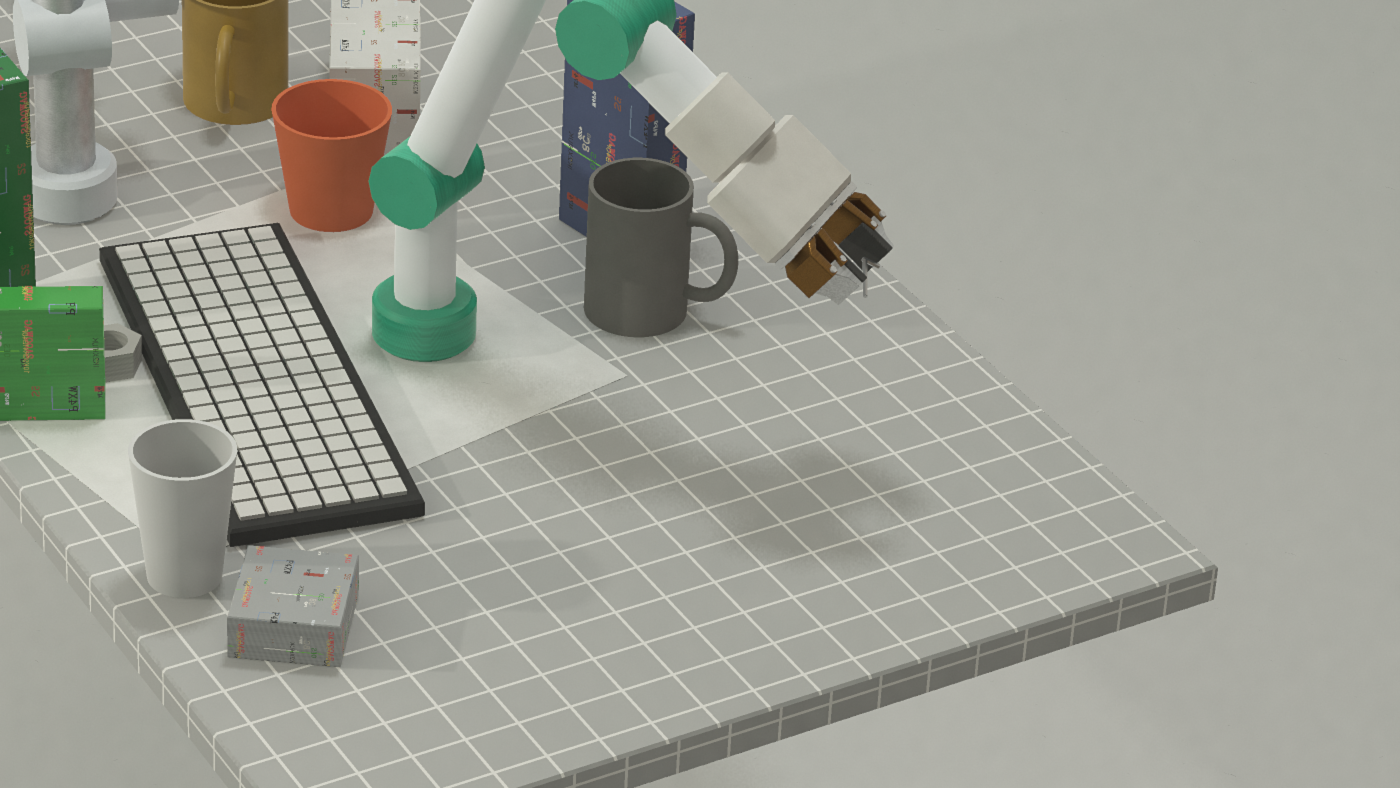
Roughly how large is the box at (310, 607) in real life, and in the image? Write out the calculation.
Actual span ≈ 7.5 cm
Opposite edges: (232, 600), (353, 611)
Span in the image = sqrt((353 - 232)^2 + (611 - 600)^2) = 121 px
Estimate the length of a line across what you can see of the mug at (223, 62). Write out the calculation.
Actual span ≈ 7.7 cm
Opposite edges: (183, 62), (288, 62)
Span in the image = 288 - 183 = 105 px
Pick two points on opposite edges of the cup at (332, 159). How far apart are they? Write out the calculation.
Actual span ≈ 11.1 cm
Opposite edges: (332, 79), (332, 231)
Span in the image = 231 - 79 = 152 px
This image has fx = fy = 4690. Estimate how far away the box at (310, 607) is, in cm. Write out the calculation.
Depth = focal length * actual span / span in the image = 4690 * 7.5 / 121 = 290.7 cm
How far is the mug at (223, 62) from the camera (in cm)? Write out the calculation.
Depth = focal length * actual span / span in the image = 4690 * 7.7 / 105 = 343.9 cm
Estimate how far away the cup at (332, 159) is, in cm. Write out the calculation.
Depth = focal length * actual span / span in the image = 4690 * 11.1 / 152 = 342.5 cm
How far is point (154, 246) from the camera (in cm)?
326.8
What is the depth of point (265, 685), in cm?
288.4
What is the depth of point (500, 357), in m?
3.20
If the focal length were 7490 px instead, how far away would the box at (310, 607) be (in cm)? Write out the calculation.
Depth = focal length * actual span / span in the image = 7490 * 7.5 / 121 = 464.3 cm
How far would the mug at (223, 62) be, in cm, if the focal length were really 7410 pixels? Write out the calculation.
Depth = focal length * actual span / span in the image = 7410 * 7.7 / 105 = 543.4 cm
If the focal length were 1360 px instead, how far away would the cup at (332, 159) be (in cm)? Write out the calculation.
Depth = focal length * actual span / span in the image = 1360 * 11.1 / 152 = 99.3 cm
